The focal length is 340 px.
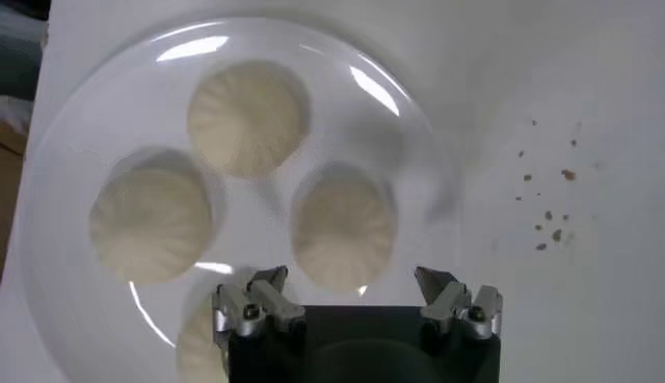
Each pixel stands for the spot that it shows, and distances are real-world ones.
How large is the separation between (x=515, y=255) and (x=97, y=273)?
34.2cm

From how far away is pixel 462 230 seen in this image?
0.956 feet

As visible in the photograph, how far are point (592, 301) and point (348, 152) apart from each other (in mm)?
262

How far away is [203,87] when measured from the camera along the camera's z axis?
248 millimetres

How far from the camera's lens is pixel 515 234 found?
29.7 cm

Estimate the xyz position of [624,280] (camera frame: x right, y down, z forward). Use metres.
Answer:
(0.266, 0.080, 0.311)

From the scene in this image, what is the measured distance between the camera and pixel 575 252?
30.4cm

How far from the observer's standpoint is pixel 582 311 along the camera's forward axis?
30.7 cm

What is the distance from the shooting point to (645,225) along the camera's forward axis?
0.311 m

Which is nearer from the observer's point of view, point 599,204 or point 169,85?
point 169,85

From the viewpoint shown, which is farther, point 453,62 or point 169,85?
point 453,62

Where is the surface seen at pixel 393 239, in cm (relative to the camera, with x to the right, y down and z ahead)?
(4.7, 3.9, 28.2)

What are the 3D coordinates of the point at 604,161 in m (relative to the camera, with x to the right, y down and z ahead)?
(0.242, -0.028, 0.305)

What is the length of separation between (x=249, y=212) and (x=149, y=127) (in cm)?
9.8

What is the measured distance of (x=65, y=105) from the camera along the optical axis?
23.1 cm

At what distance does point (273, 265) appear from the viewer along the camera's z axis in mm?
273

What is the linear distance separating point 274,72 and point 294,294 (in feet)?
0.573

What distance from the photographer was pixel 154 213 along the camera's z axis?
0.219 m

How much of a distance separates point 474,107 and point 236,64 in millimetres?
197

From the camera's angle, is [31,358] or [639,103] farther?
[639,103]
